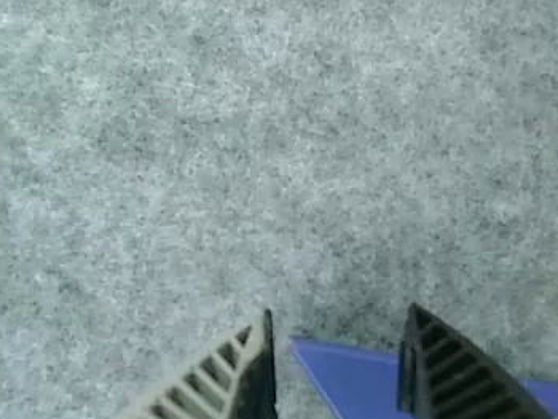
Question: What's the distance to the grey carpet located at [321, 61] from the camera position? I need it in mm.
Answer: 164 millimeters, roughly.

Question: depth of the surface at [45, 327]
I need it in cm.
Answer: Somewhere near 16.3 centimeters.

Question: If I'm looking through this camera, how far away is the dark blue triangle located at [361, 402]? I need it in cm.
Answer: 15.3 centimeters, roughly.

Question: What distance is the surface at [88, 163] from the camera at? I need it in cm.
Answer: It's roughly 16.3 centimeters from the lens.

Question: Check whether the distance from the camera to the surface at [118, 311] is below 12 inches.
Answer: Yep.

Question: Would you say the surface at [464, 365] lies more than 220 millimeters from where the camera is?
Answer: Nope.

